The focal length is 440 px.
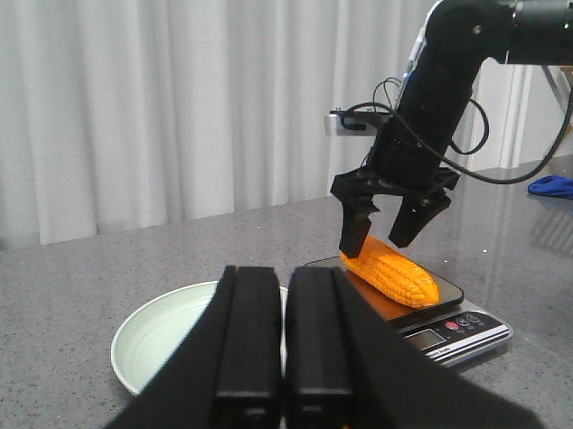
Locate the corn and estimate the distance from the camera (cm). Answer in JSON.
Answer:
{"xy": [391, 275], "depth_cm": 44.2}

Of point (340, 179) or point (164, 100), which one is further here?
point (164, 100)

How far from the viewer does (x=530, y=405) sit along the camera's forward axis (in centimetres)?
36.5

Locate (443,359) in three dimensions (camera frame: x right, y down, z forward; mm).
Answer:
(136, 126, 393)

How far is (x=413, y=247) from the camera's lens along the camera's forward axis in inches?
26.15

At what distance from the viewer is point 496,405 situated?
0.06 metres

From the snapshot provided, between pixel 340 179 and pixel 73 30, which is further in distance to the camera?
pixel 73 30

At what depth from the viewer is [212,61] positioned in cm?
73.3

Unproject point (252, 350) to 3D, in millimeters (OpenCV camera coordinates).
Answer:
(-6, 25, 83)

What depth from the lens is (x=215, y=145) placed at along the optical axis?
78.3 cm

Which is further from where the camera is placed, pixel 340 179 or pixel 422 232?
pixel 422 232

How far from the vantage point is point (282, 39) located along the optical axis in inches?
31.24

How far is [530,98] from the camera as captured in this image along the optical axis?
1.16 m

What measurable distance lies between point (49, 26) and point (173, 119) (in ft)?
0.73

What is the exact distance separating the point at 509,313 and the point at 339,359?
0.47m

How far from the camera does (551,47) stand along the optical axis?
330 mm

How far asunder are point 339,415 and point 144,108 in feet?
2.27

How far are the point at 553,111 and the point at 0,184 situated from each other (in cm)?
131.0
